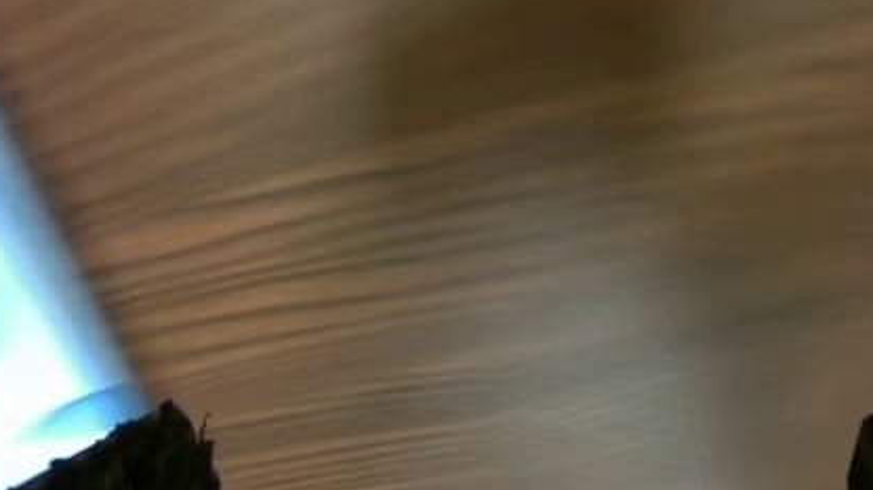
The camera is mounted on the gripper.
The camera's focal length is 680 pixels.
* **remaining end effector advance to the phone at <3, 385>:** 3in
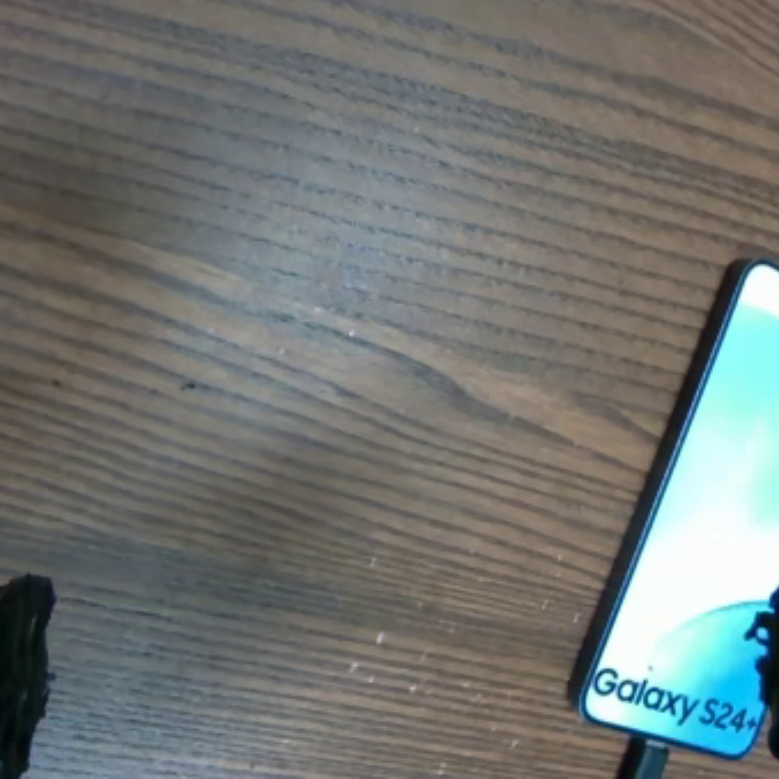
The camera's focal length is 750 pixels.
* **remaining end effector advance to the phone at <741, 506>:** 5in
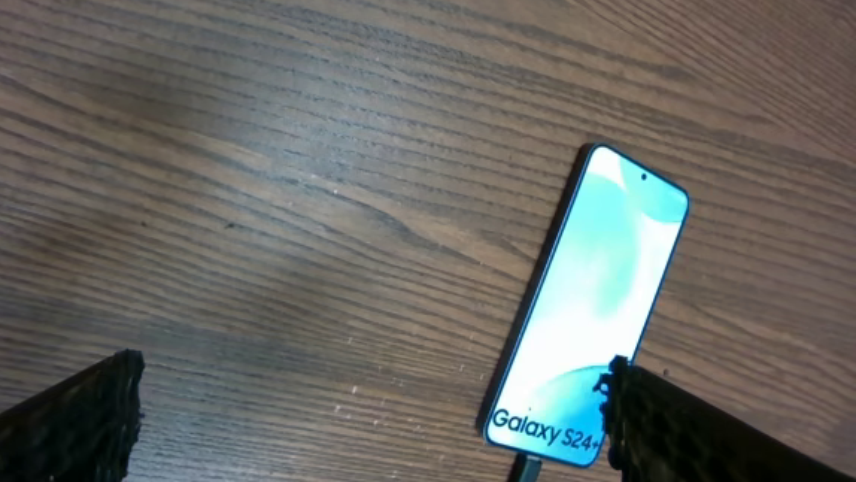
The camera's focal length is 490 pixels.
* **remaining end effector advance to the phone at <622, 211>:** 6in
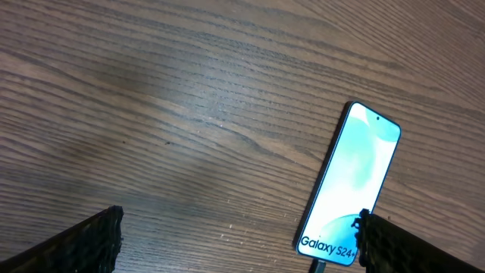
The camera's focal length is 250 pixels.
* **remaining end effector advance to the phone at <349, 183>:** 5in
